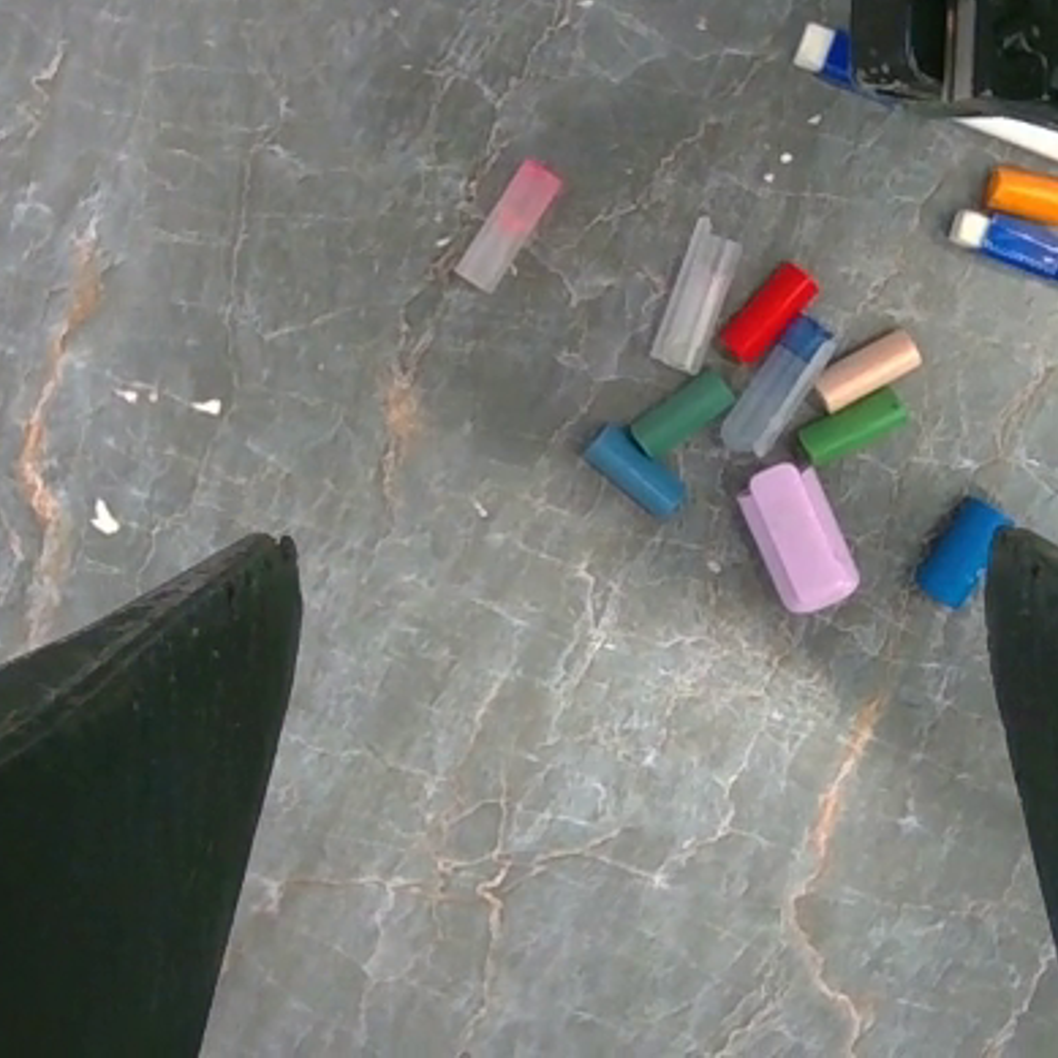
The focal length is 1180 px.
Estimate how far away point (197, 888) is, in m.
0.115
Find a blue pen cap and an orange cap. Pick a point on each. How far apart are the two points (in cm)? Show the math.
Blue pen cap: at (950, 569), depth ≈ 33.8 cm
Orange cap: at (1029, 194), depth ≈ 33.0 cm
Gap across the image ≈ 10.9 cm
Depth gap = 33.8 - 33.0 = 0.8 cm
Straight-line distance = √(gap across the image² + depth gap²) = √(10.9² + 0.8²) = 10.9 cm
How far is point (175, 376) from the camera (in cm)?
34.7
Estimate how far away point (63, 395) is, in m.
0.348
